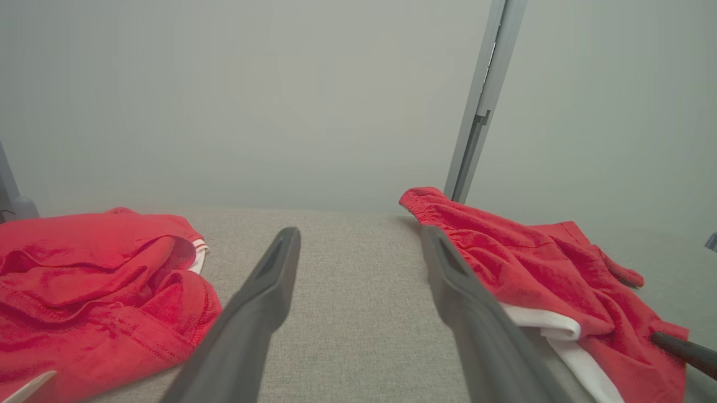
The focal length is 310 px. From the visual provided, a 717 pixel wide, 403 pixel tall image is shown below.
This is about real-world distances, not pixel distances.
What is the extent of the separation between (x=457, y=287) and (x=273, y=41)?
2.030ft

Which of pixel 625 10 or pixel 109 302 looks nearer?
pixel 109 302

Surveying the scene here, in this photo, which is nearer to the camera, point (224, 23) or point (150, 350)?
point (150, 350)

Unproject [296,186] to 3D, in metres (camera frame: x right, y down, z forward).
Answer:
(-0.139, -0.034, 0.698)

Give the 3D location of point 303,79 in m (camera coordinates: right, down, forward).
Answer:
(-0.108, -0.239, 0.611)

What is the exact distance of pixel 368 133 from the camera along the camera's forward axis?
67.4cm

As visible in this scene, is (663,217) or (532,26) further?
(663,217)

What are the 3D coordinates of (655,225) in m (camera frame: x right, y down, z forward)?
(0.917, 0.073, 0.882)

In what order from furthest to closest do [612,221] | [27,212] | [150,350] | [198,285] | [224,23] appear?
[612,221]
[27,212]
[224,23]
[198,285]
[150,350]

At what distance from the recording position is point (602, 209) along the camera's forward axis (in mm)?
840

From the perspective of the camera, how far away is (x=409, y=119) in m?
0.68

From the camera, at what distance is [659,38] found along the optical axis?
2.145 feet

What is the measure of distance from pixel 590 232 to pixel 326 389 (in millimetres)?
517

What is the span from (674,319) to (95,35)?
91.6 centimetres

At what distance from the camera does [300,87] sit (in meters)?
0.61

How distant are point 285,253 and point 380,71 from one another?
1.997 feet

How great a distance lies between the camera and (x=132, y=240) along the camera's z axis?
0.26m

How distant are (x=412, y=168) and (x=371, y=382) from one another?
1.872 ft

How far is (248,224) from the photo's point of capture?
0.39 m

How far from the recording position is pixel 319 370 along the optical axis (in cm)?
21.0

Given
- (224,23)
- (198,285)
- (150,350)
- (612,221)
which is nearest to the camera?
(150,350)

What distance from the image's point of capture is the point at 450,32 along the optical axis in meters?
0.61

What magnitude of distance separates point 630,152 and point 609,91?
19.2cm
